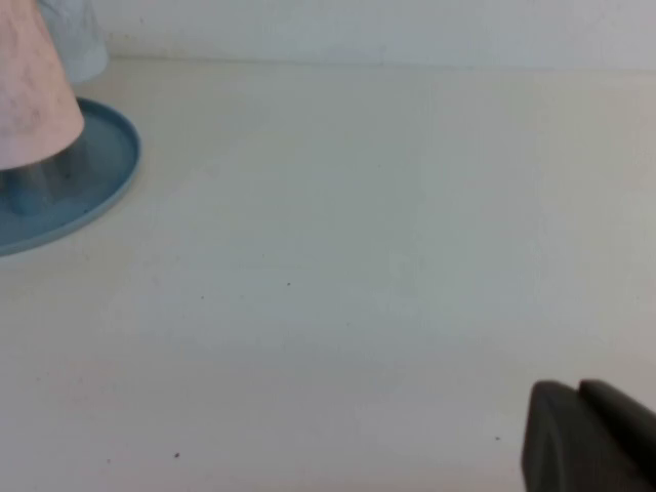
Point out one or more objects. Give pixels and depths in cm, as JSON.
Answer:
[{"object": "cup", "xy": [31, 92], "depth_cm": 31.6}, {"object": "stand", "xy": [104, 174], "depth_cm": 42.0}]

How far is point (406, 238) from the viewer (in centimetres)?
38.3

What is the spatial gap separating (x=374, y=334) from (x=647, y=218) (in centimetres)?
21.5

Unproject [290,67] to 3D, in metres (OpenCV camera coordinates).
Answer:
(-0.029, -0.179, 0.564)

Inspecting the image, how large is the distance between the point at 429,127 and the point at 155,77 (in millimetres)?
242

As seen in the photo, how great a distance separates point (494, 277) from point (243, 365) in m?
0.16

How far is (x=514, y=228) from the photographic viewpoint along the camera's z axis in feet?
1.30

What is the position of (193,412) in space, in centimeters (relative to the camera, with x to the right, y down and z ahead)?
(-5.9, 6.9, 28.2)

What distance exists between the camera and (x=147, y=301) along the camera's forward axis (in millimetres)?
335

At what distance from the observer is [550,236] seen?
1.280 feet

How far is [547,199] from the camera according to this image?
16.55 inches

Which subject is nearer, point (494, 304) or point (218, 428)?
point (218, 428)

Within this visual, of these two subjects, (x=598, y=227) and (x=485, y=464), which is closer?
(x=485, y=464)

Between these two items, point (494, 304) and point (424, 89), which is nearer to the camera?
point (494, 304)

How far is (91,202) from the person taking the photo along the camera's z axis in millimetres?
396

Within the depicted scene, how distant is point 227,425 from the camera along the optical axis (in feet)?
0.91

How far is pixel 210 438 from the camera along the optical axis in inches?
10.75

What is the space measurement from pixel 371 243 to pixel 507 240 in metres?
0.09
